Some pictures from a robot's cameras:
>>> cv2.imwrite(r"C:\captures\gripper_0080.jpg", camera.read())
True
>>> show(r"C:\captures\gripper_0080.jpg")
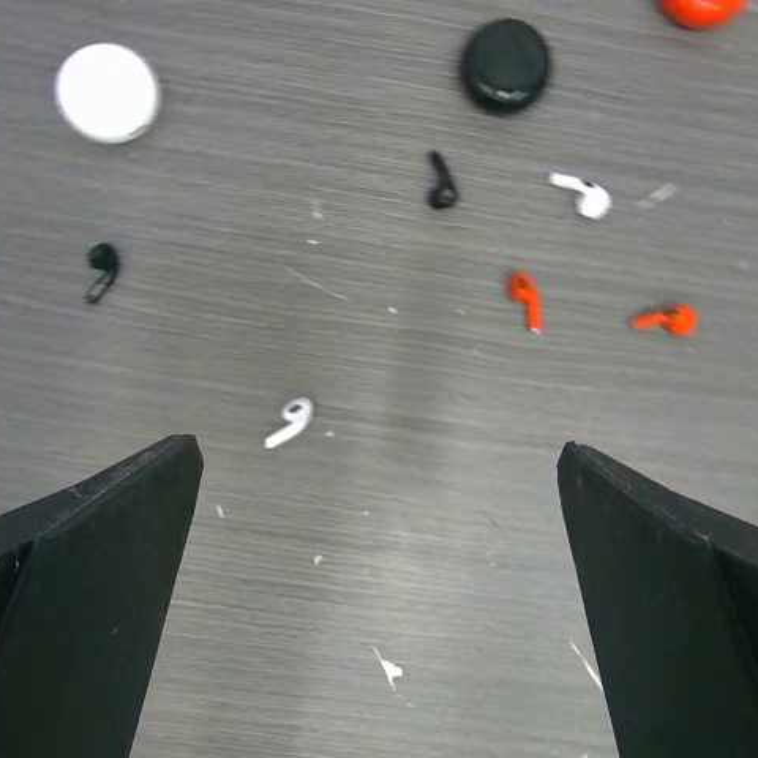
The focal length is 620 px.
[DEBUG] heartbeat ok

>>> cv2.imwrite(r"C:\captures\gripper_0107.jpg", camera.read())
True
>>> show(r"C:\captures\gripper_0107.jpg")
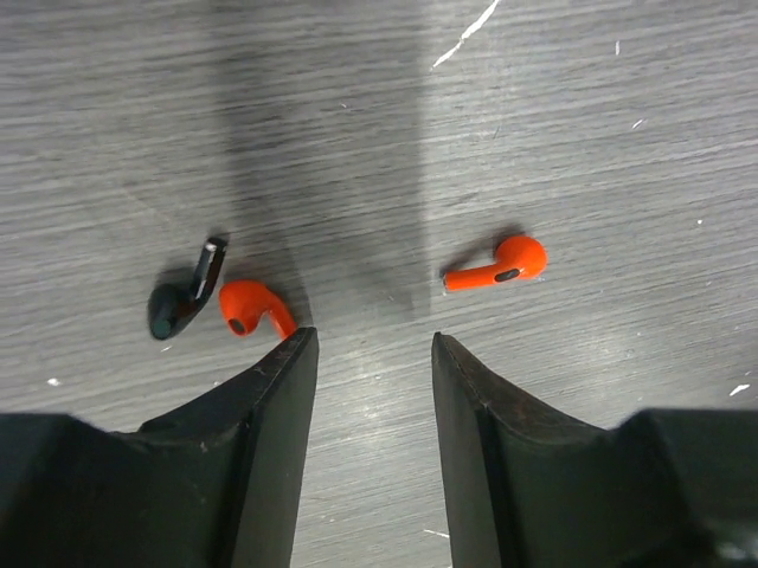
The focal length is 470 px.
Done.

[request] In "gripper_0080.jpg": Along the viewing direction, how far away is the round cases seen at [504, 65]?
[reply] 317 mm
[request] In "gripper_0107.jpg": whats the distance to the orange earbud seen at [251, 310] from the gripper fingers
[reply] 40 mm
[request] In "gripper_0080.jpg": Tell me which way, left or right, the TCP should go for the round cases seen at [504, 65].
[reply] right
